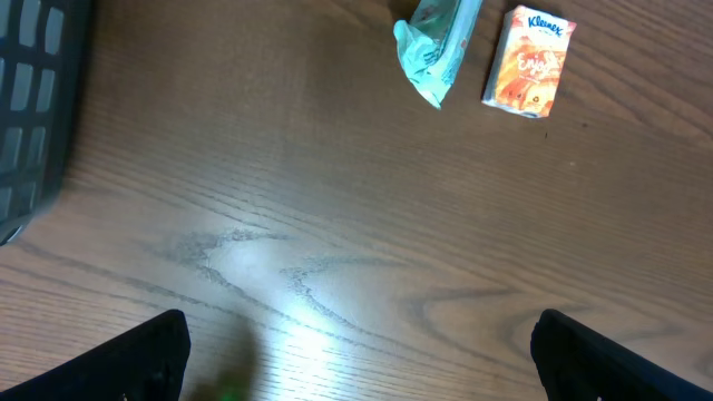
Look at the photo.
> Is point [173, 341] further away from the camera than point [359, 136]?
no
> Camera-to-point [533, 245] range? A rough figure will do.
34 centimetres
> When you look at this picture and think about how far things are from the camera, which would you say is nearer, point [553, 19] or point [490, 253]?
point [553, 19]
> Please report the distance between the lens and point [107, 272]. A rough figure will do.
30 centimetres
